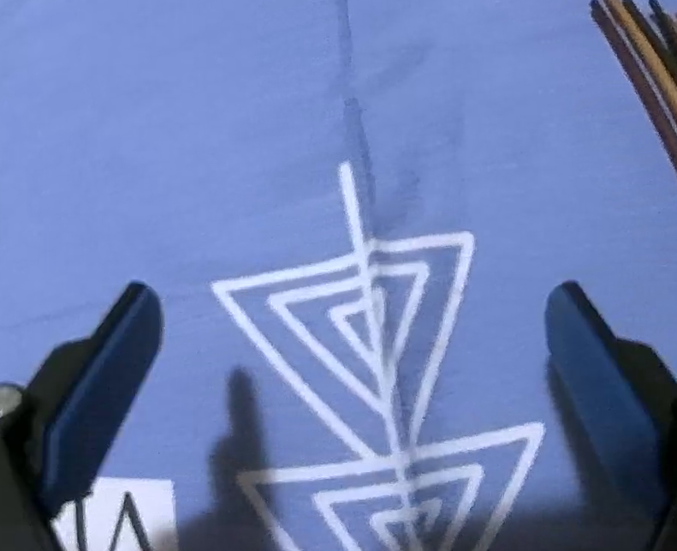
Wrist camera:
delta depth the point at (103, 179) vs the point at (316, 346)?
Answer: 4.0 cm
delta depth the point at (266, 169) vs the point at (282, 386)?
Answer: 3.0 cm
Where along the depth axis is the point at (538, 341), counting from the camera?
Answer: 14.6 cm
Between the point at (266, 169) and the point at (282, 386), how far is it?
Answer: 7.7 cm
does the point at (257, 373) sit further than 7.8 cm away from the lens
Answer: yes
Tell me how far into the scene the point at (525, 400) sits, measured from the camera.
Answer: 14.1 cm
